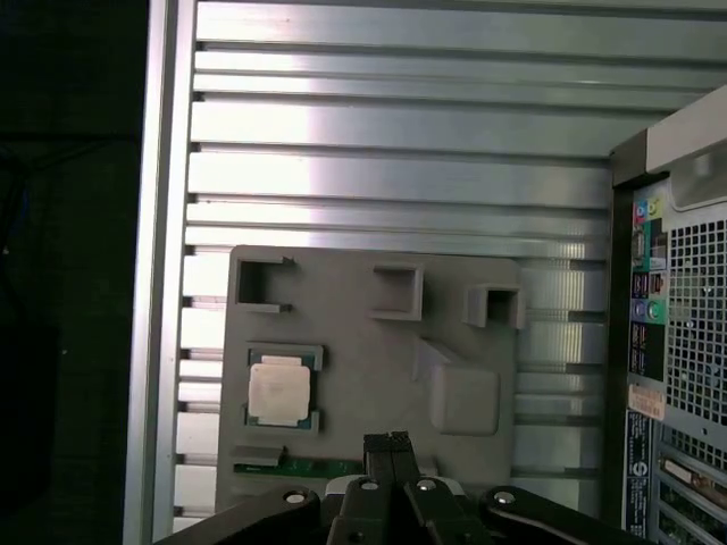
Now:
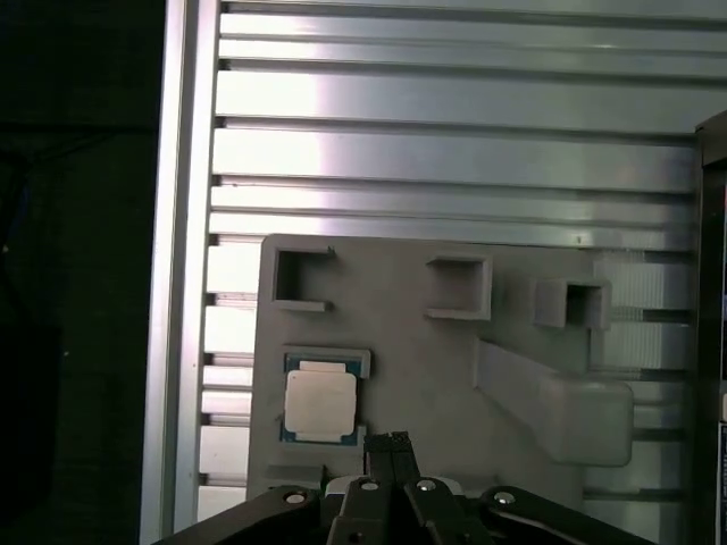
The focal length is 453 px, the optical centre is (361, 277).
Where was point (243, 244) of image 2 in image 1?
[215, 254]
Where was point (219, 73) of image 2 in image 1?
[194, 103]
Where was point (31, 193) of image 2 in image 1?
[30, 198]
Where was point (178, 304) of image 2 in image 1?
[158, 306]
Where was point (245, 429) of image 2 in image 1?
[216, 415]
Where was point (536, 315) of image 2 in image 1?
[468, 316]
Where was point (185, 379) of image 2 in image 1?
[164, 373]
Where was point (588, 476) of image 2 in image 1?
[517, 457]
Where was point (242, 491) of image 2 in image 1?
[213, 469]
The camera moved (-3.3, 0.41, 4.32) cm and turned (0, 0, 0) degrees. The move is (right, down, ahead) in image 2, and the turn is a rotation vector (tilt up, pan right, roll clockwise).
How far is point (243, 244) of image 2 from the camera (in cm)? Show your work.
Same point in image 1: (215, 254)
Lens distortion: small
Corrected for the turn = (215, 254) rotated by (0, 0, 0) degrees = (215, 254)
Shift in x = 215 - 243 = -28 px
Pixels from centre = 215 - 361 = -146 px
Depth = (focal length · move right - pixels from centre · move ahead) / shift = (453 · (-3.3) - (-146) · 4.32) / (-28) = (-1494.9 - (-630.72)) / (-28) = -864.18 / (-28) = 30.9 cm
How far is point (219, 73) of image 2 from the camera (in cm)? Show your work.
Same point in image 1: (194, 103)
Lens distortion: small
Corrected for the turn = (194, 103) rotated by (0, 0, 0) degrees = (194, 103)
Shift in y = 103 - 73 = 30 px
Pixels from centre = 103 - 277 = -174 px
Depth = (focal length · move down - pixels from centre · move ahead) / shift = (453 · 0.41 - (-174) · 4.32) / 30 = (185.73 - (-751.68)) / 30 = 937.41 / 30 = 31.2 cm
